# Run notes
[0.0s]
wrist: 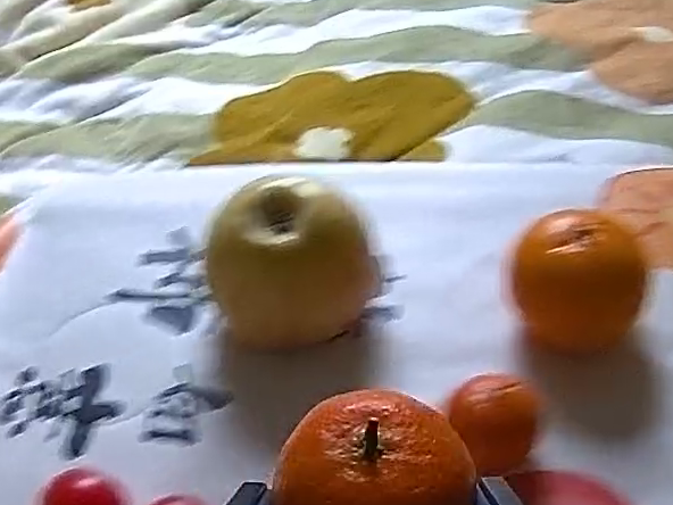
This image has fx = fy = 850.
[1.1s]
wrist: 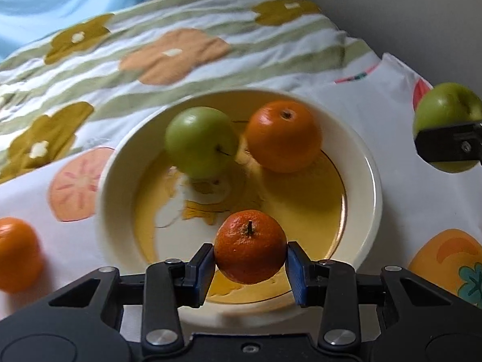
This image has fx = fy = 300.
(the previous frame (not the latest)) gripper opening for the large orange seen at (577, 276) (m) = 0.057
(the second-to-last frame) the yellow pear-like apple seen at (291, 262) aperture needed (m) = 0.065
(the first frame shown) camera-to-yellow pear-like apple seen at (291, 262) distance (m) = 0.320
